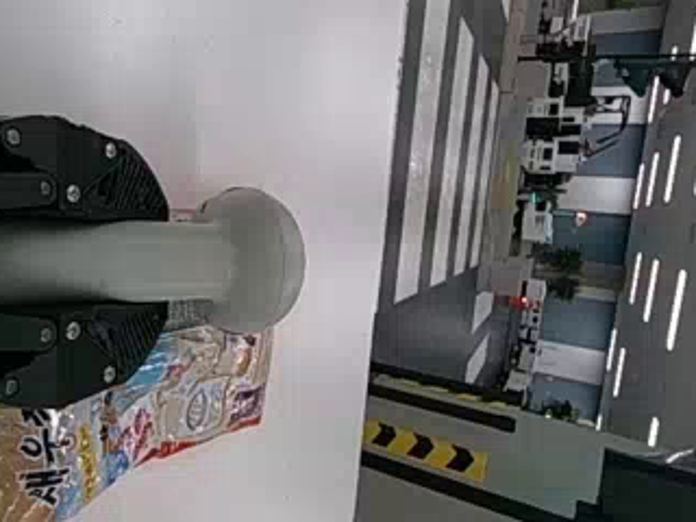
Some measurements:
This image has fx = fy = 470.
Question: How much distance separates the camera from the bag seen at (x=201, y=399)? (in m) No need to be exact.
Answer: 0.3

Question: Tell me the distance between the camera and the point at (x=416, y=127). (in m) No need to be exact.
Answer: 3.2

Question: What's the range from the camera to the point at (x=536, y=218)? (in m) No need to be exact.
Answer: 8.7

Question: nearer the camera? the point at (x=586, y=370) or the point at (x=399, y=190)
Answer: point at (x=399, y=190)

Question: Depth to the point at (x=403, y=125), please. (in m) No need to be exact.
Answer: 2.9

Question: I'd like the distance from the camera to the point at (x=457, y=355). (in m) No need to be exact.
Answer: 6.0

